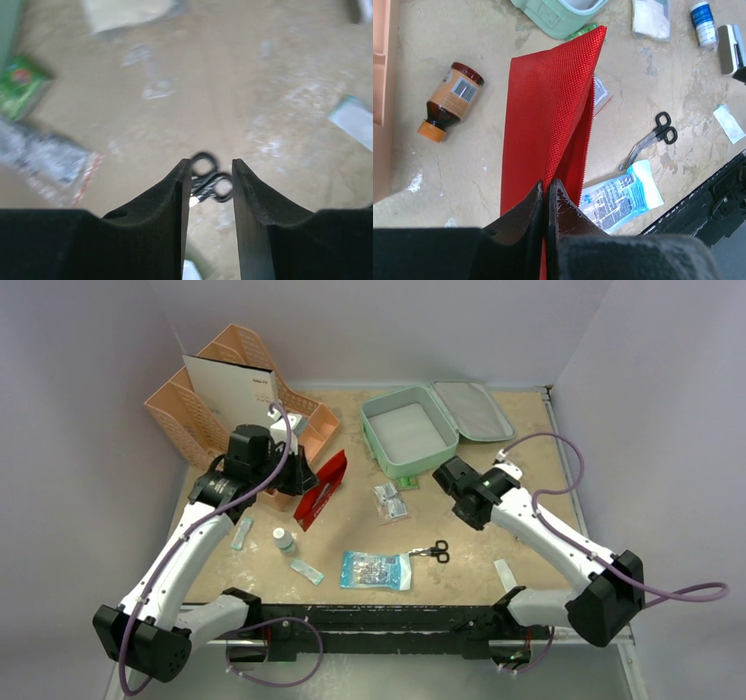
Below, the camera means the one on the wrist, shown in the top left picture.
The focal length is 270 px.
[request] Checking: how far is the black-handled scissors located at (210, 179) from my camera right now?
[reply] 29.0 centimetres
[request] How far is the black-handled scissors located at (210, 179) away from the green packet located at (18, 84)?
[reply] 21.4 centimetres
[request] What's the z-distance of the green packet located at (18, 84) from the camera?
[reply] 25.6 centimetres
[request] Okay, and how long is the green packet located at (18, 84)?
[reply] 6.1 centimetres
